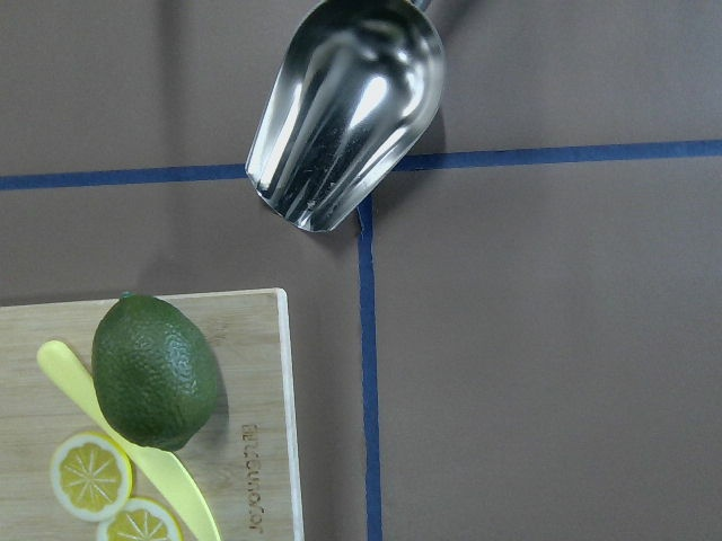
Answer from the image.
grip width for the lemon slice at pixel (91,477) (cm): 5.7
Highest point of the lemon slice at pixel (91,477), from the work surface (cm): 2.4
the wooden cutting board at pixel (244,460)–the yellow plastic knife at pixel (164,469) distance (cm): 5.2
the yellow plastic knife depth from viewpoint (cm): 33.8
